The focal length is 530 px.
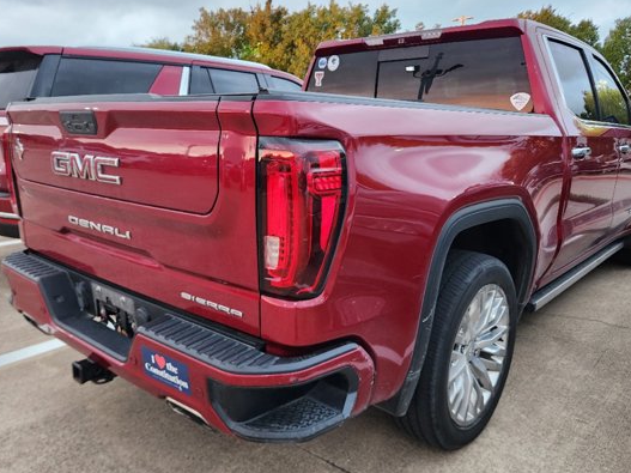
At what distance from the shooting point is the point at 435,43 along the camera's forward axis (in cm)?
324

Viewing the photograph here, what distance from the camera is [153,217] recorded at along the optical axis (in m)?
1.84

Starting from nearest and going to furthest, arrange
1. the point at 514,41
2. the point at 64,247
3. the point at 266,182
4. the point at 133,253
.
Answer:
1. the point at 266,182
2. the point at 133,253
3. the point at 64,247
4. the point at 514,41

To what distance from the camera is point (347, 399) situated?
1.67m

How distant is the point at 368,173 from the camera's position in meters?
1.59

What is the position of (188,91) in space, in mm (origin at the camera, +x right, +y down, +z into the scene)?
(-1333, -1522, 5627)

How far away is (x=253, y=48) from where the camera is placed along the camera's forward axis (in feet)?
107

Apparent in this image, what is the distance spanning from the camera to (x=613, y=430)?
250 cm

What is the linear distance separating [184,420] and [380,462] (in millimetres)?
991

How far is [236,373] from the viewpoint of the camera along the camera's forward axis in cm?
152

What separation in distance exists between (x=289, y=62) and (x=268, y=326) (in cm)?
2986

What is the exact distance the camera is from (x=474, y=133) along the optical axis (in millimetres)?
2072

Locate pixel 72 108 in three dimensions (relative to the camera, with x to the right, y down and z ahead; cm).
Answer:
(-93, -49, 207)

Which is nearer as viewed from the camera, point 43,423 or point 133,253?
point 133,253

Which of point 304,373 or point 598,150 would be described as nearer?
point 304,373

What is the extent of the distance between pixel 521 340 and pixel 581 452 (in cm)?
124

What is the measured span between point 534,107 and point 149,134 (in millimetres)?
2075

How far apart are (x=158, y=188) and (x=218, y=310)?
1.50 ft

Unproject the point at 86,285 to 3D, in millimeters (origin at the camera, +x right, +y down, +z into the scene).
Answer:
(-990, 213, 2313)

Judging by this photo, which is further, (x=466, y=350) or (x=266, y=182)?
(x=466, y=350)

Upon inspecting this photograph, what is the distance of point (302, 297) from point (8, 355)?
266 centimetres

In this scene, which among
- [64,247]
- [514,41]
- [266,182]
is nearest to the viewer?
[266,182]

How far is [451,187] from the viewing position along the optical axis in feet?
6.25
